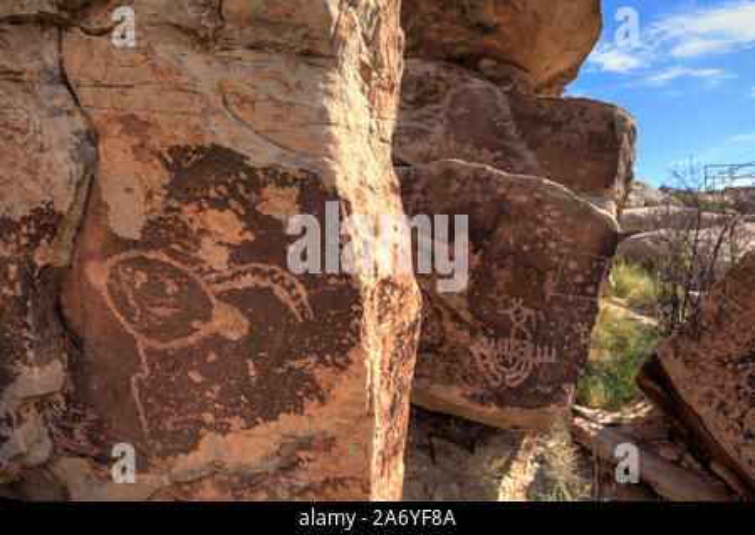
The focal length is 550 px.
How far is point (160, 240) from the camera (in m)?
1.189
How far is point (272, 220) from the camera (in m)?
1.147
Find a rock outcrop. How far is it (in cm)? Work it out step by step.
Position in the image: (515, 235)
Opposite edges: (509, 67), (515, 426)
Apparent span = sqrt((515 - 509)**2 + (426 - 67)**2) = 359 px
Real span ~ 125.0 cm
Distance = focal length * real span / apparent span = 550 * 125.0 / 359 = 191.5 cm
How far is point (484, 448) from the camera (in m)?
2.049
